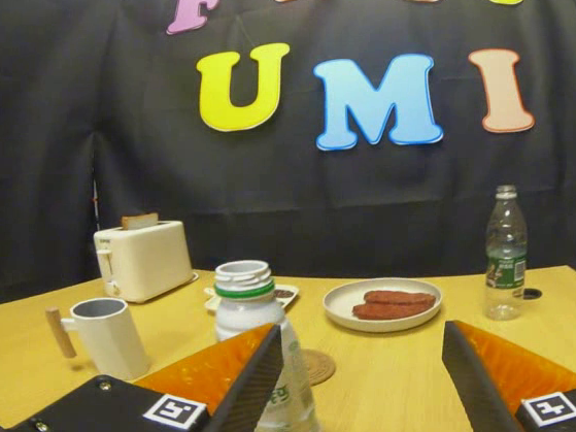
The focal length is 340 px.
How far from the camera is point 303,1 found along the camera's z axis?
948mm

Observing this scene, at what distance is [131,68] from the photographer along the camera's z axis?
1185 millimetres

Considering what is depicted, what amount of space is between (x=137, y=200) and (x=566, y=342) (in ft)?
4.221

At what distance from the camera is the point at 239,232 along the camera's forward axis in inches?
40.45

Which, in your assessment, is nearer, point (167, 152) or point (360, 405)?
point (360, 405)

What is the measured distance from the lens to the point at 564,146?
0.683 meters

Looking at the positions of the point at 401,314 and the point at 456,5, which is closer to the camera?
the point at 401,314

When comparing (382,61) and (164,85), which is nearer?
(382,61)

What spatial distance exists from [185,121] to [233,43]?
349mm

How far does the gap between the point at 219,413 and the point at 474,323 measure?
46.6 cm

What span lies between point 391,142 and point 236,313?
793 millimetres

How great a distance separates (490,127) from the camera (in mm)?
770

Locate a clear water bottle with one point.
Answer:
(505, 254)

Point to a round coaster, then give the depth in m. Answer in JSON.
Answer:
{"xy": [318, 366], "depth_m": 0.375}

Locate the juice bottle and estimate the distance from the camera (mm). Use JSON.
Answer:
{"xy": [289, 405], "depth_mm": 197}

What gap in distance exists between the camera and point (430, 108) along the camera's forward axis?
0.826 meters

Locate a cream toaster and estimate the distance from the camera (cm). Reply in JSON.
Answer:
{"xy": [143, 259], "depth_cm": 67.0}

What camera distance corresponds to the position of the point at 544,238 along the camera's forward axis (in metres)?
0.730

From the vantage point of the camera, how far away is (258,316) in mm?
199

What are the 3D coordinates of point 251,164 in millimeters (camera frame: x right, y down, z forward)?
(-113, -175, 1008)

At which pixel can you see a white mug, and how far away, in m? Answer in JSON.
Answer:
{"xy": [108, 336], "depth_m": 0.356}

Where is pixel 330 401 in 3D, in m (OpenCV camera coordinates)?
(0.031, 0.223, 0.303)
